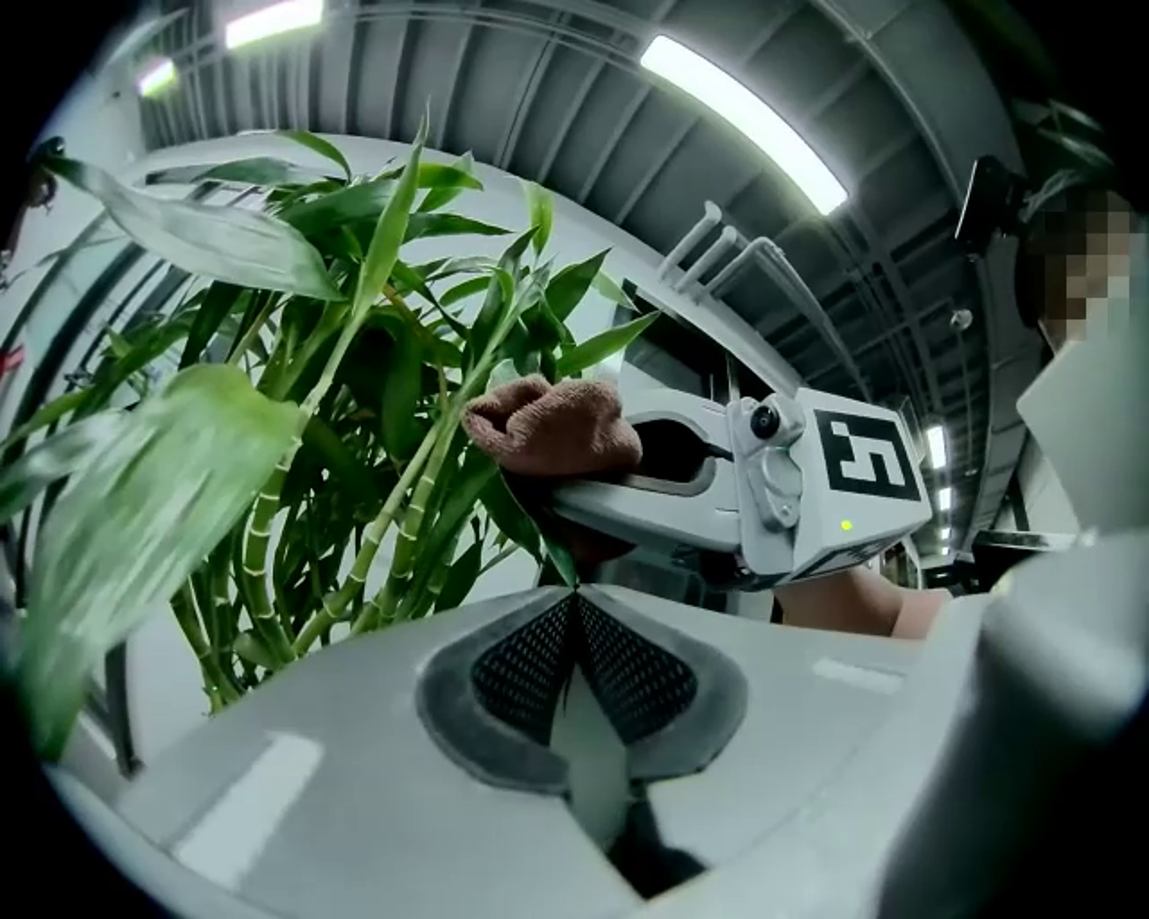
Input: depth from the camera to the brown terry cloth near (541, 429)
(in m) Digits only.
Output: 0.098
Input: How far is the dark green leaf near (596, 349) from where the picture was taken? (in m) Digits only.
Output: 0.340
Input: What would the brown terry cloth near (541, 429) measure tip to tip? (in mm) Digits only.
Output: 69
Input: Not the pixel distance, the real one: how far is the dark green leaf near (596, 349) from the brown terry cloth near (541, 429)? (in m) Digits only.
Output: 0.278
